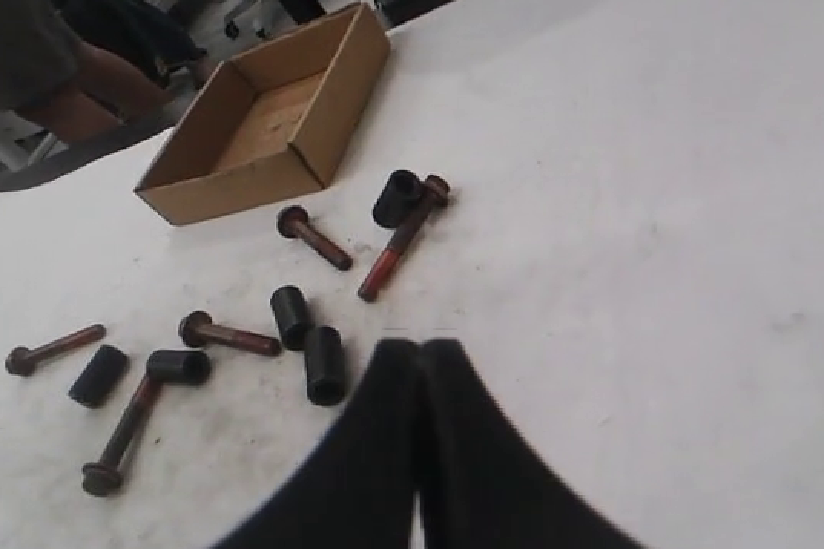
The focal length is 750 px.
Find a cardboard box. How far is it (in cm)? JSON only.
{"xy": [261, 138], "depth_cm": 57.1}
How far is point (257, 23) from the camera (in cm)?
309.5
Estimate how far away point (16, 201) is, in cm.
77.1
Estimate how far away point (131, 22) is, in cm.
254.6
